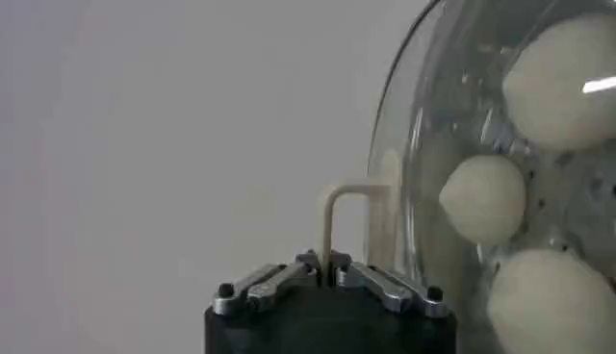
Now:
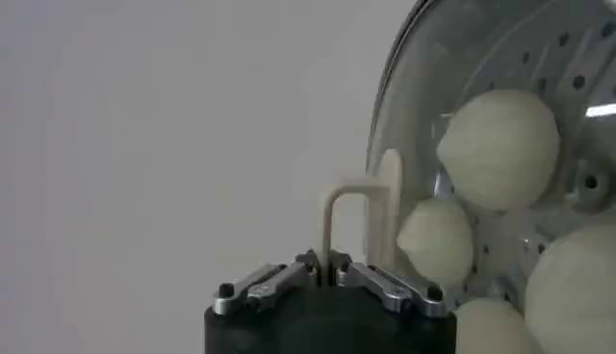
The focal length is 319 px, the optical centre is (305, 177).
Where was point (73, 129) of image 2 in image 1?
[106, 81]
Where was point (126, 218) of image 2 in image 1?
[150, 175]
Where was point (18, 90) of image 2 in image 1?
[56, 38]
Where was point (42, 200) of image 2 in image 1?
[70, 150]
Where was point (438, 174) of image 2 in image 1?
[484, 134]
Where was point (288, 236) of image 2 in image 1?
[311, 206]
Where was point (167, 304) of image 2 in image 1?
[184, 265]
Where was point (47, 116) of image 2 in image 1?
[81, 66]
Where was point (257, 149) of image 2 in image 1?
[287, 114]
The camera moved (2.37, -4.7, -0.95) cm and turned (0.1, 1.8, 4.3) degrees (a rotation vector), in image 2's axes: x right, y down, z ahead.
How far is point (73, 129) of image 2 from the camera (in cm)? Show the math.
Match in image 1: (106, 81)
Lens distortion: small
With the camera's turn undone = (106, 81) rotated by (-0.1, -1.8, -4.3) degrees = (85, 95)
Shift in y = 95 - 129 = -34 px
Pixels from centre = 95 - 177 = -82 px
Depth = (focal length * move down - pixels from centre * move ahead) / shift = (319 * (-4.7) - (-82) * (-0.95)) / (-34) = (-1499.3 - 77.9) / (-34) = -1577.2 / (-34) = 46.4 cm
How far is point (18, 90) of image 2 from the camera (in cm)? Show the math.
Match in image 1: (56, 38)
Lens distortion: small
With the camera's turn undone = (56, 38) rotated by (-0.1, -1.8, -4.3) degrees = (30, 55)
Shift in y = 55 - 90 = -35 px
Pixels from centre = 55 - 177 = -122 px
Depth = (focal length * move down - pixels from centre * move ahead) / shift = (319 * (-4.7) - (-122) * (-0.95)) / (-35) = (-1499.3 - 115.9) / (-35) = -1615.2 / (-35) = 46.1 cm
